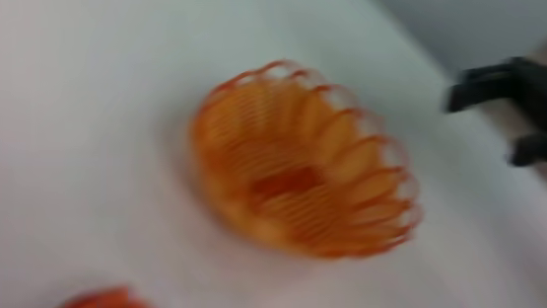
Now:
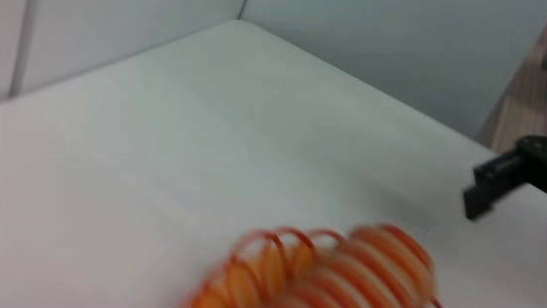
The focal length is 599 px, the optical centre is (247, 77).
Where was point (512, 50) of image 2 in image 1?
[527, 31]
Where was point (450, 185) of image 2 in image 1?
[430, 118]
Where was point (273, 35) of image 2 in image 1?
out of view
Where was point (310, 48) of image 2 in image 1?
out of view
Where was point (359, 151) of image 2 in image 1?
[364, 61]
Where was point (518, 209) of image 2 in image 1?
[479, 160]
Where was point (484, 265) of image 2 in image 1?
[437, 183]
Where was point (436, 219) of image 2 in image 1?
[410, 135]
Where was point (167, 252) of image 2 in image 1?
[191, 57]
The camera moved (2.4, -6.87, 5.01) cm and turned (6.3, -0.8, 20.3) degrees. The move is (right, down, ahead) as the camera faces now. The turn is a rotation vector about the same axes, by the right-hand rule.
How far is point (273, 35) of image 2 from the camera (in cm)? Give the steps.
In image 1: out of view, so can't triangulate
Estimated depth ≈ 83.3 cm
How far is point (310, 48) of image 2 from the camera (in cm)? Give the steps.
In image 1: out of view, so can't triangulate
Estimated depth ≈ 84.5 cm
